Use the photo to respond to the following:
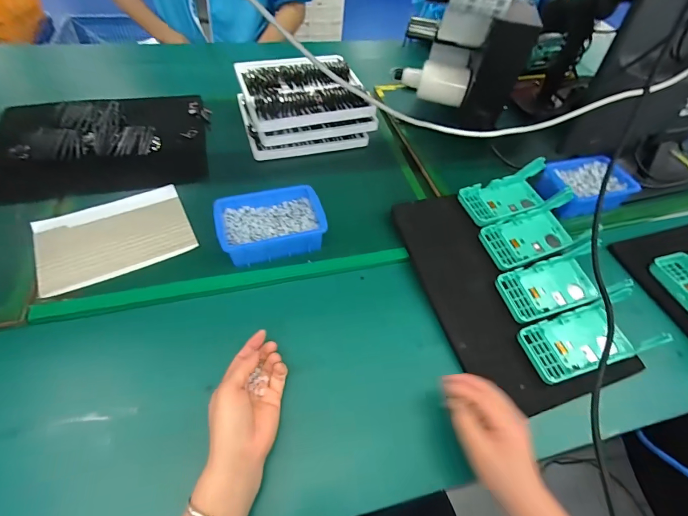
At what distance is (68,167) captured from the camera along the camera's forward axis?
55.1 cm

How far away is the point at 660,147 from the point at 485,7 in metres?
0.43

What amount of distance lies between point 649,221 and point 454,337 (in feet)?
1.61

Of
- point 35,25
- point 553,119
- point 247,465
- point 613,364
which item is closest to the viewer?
point 247,465

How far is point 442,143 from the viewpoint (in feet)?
2.28

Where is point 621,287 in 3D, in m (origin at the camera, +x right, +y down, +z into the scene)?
(0.381, 0.040, 0.465)

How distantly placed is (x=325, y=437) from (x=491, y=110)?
653mm

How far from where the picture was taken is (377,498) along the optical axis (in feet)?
1.33

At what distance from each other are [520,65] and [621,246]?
1.169ft

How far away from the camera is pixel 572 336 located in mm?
472

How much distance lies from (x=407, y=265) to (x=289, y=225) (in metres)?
0.19

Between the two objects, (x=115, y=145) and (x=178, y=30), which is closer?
(x=115, y=145)

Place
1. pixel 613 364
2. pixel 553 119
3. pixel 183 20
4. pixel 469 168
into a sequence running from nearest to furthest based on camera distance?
pixel 613 364, pixel 553 119, pixel 469 168, pixel 183 20

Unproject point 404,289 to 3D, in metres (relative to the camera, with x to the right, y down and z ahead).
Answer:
(0.090, 0.047, 0.505)

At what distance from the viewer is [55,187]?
0.54m

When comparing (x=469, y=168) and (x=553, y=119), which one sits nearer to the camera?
(x=553, y=119)

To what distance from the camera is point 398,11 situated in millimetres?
1539

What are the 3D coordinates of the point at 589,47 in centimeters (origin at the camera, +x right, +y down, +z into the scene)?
(49.7, -42.7, 68.7)

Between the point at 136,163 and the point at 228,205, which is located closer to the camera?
the point at 228,205

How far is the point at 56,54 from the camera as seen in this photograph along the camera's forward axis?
1415 millimetres

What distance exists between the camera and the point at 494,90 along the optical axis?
0.64 m

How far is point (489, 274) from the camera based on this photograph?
0.51 metres

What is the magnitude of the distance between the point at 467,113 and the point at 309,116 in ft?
1.06
